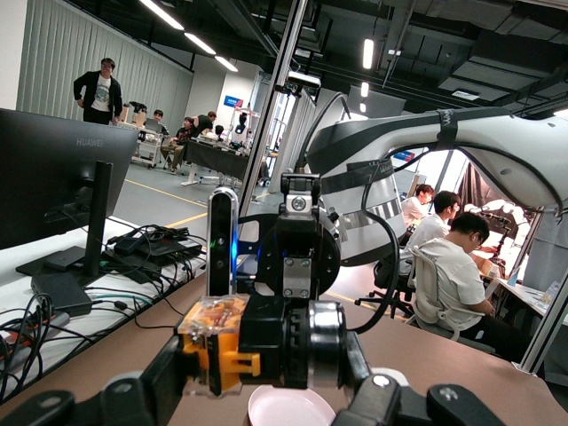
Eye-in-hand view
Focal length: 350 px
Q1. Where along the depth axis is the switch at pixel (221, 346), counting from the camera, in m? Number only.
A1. 0.130

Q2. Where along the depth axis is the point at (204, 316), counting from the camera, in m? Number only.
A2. 0.141

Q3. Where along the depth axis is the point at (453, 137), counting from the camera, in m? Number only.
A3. 0.405

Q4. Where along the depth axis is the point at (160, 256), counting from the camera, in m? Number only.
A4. 1.140

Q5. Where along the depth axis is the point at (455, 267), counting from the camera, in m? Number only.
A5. 2.091

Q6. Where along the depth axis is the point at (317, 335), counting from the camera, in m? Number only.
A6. 0.134

